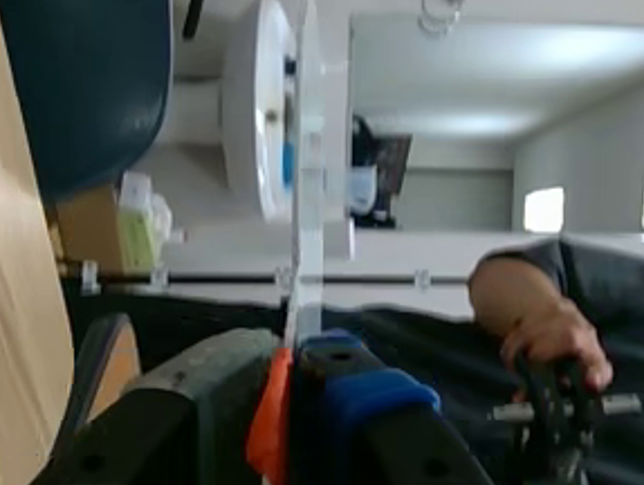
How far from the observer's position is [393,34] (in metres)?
2.603

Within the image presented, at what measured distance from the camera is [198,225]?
2.496 m

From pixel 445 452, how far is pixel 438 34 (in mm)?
2580

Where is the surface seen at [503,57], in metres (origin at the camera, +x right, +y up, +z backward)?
(0.547, 0.549, -2.678)

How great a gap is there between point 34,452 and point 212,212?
6.551ft

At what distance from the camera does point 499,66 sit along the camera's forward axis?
8.953 feet

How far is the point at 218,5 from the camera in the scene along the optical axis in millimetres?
2578

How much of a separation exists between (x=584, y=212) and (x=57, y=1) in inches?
103.18

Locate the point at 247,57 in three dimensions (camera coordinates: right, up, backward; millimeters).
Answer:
(-178, 448, -2238)

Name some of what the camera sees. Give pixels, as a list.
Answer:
- orange handle (277, 483)

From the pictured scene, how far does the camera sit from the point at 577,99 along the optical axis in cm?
290.7

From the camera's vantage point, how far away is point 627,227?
261.8 centimetres

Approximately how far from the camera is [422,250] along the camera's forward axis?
2583 mm

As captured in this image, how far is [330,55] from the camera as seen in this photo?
256.5 centimetres

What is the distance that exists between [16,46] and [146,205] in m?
1.652
